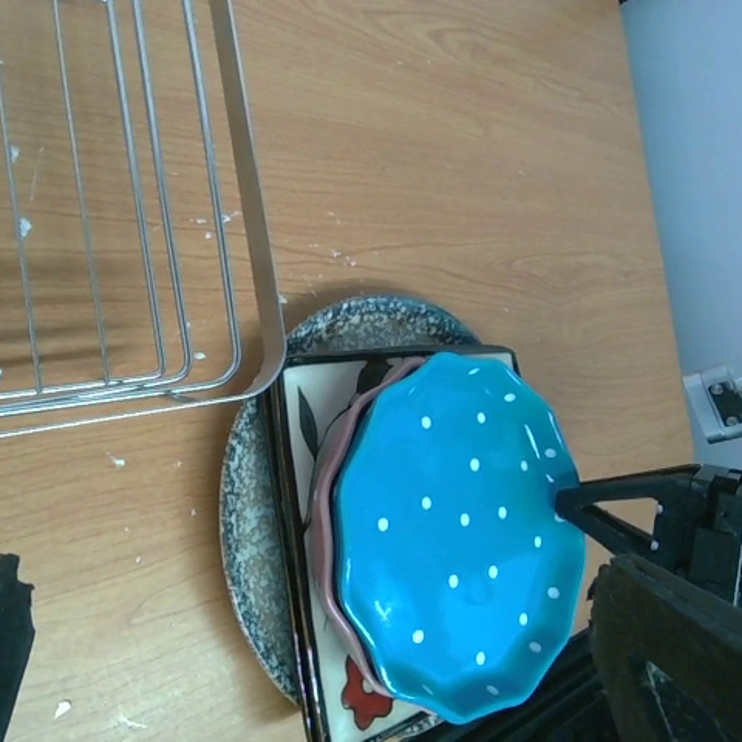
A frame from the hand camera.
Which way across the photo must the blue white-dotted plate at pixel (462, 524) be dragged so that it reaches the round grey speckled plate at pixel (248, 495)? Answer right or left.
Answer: left
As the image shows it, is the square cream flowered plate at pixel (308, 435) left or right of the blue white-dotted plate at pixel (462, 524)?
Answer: left
